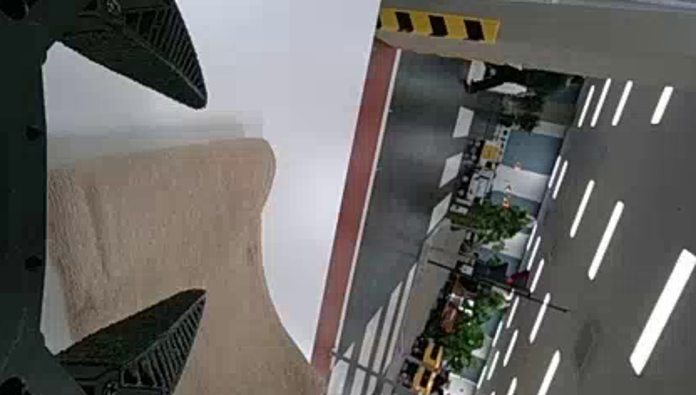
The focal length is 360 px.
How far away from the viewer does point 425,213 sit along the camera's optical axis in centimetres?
609.0

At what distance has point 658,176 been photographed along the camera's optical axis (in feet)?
14.376

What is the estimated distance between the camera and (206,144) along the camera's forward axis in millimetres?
294

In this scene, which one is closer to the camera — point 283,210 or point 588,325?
point 283,210

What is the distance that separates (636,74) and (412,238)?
401.0 centimetres

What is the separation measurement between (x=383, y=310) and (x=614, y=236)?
3.498 m

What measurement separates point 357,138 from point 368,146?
253 mm

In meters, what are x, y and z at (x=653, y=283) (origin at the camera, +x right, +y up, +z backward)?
(3.138, -0.886, -3.669)

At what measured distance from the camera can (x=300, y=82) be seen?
15.52 inches

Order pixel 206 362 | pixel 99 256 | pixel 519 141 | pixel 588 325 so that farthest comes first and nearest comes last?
pixel 519 141, pixel 588 325, pixel 206 362, pixel 99 256

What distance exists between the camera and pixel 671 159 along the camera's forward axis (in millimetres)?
4164

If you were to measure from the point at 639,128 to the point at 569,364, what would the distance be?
3.784 metres

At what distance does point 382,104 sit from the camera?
2.972 metres

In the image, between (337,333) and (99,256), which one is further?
(337,333)

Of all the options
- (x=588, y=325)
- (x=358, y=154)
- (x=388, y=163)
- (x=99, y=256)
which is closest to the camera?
(x=99, y=256)

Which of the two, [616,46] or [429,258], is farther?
[429,258]

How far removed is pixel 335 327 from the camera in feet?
11.531

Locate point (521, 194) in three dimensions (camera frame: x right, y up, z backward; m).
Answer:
(6.085, 0.090, -12.657)

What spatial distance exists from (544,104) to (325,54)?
1415.7cm

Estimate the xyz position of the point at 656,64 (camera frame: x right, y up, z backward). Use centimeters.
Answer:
(144.7, 62.4, -167.5)

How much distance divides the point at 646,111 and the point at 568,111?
7.454m

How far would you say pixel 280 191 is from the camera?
420 millimetres

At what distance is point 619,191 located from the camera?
5.576 meters
